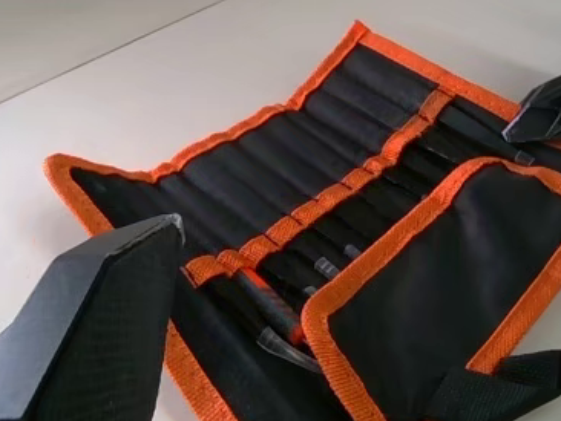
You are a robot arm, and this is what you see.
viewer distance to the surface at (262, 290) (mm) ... 231
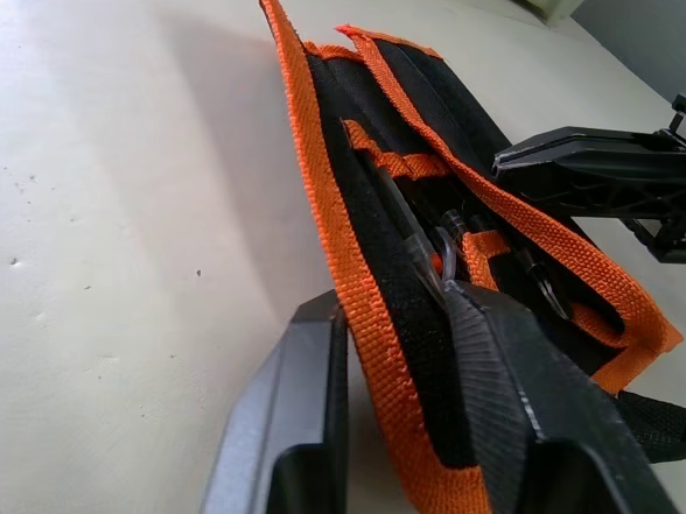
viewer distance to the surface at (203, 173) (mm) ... 130
